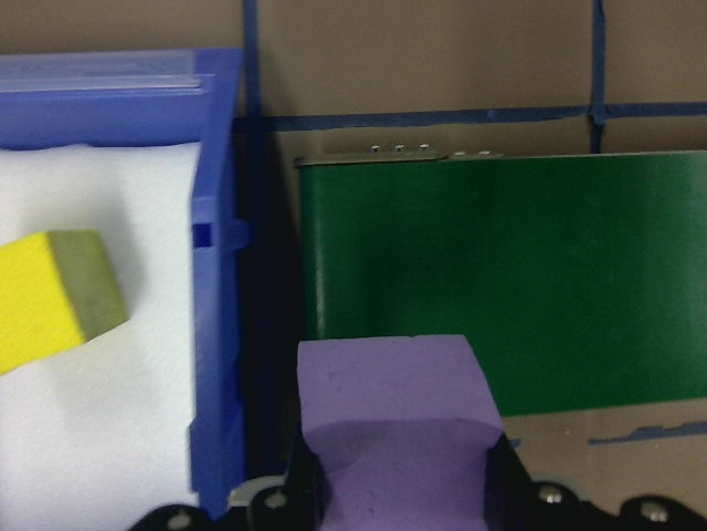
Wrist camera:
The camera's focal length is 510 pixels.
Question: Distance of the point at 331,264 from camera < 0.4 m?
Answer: Yes.

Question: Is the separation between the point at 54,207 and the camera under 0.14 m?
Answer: No.

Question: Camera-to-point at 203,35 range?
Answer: About 0.324 m.

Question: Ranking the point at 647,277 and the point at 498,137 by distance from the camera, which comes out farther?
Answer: The point at 498,137.

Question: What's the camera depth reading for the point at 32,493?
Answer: About 0.298 m.

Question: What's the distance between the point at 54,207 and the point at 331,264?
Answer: About 0.167 m.

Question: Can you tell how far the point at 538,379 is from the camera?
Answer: About 0.283 m.

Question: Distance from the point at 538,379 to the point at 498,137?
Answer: About 0.157 m.

